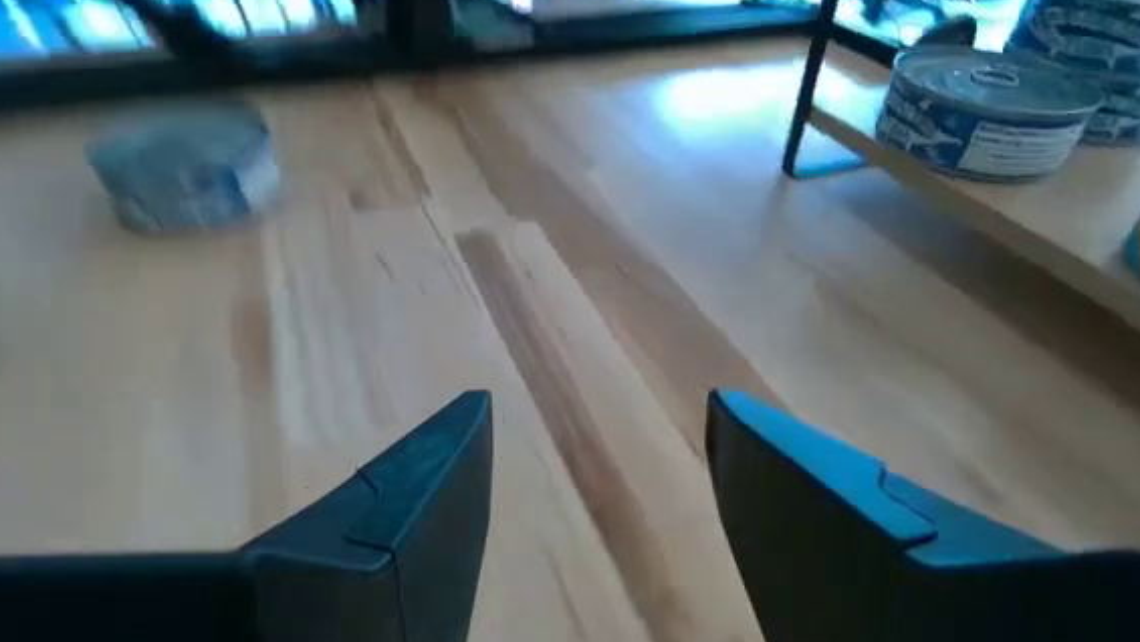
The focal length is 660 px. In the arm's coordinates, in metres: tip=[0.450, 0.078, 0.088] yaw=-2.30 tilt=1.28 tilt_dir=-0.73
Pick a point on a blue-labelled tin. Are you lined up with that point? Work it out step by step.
Blue-labelled tin: pixel (1096, 23)
Going straight down, the gripper lands: below the picture
Error right in the picture ≈ 0.240 m
Error up in the picture ≈ 0.240 m
Picture right, in the arm's axes = (cos(yaw), sin(yaw)) = (cos(-2.30), sin(-2.30)) = (-0.666, -0.746)
Picture up, in the arm's axes = (-sin(yaw), cos(yaw)) = (0.746, -0.666)
Move = error right * picture right + error up * picture up = 0.240 * (-0.666, -0.746) + 0.240 * (0.746, -0.666) = (0.019, -0.339) m
Target = tip + move = (0.450, 0.078) + (0.019, -0.339) = (0.469, -0.261) m
Length of the move = sqrt(0.019^2 + (-0.339)^2) = 0.340 m
Lined up (within 0.02 m)? 0.340 >= 0.02, so no
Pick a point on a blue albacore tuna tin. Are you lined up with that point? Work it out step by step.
Blue albacore tuna tin: pixel (985, 114)
Going straight down, the gripper lands: below the picture
Error right in the picture ≈ 0.176 m
Error up in the picture ≈ 0.195 m
Picture right, in the arm's axes = (cos(yaw), sin(yaw)) = (cos(-2.30), sin(-2.30)) = (-0.666, -0.746)
Picture up, in the arm's axes = (-sin(yaw), cos(yaw)) = (0.746, -0.666)
Move = error right * picture right + error up * picture up = 0.176 * (-0.666, -0.746) + 0.195 * (0.746, -0.666) = (0.028, -0.261) m
Target = tip + move = (0.450, 0.078) + (0.028, -0.261) = (0.478, -0.183) m
Length of the move = sqrt(0.028^2 + (-0.261)^2) = 0.262 m
Lined up (within 0.02 m)? 0.262 >= 0.02, so no
